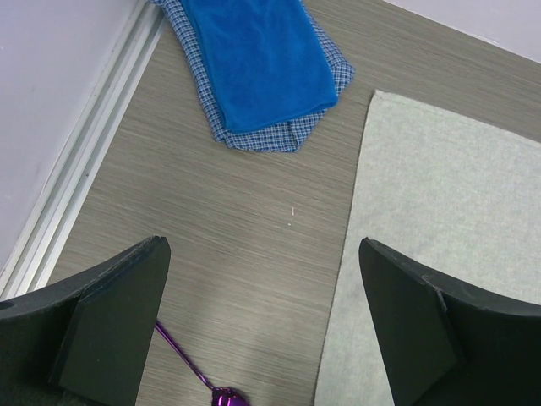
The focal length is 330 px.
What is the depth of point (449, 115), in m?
0.488
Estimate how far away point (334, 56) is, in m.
0.439
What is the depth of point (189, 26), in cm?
42.2
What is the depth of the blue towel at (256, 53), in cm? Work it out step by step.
Real size ≈ 15.1 cm
Edges: (206, 71), (314, 33)
Size in the image = √((314 − 206)² + (71 − 33)²) = 114 px
Depth = focal length × real size / size in the image = 330 × 15.1 / 114 = 43.7 cm
